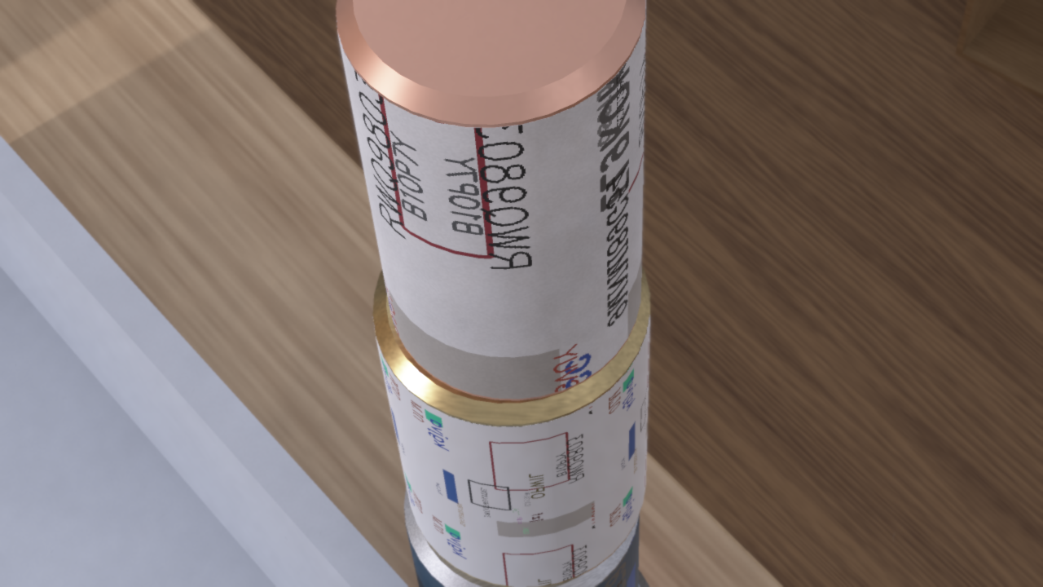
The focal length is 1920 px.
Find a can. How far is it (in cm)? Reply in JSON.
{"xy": [503, 181], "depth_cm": 40.6}
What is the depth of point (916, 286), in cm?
184.9
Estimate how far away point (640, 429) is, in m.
0.541
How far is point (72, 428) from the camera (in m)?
0.782
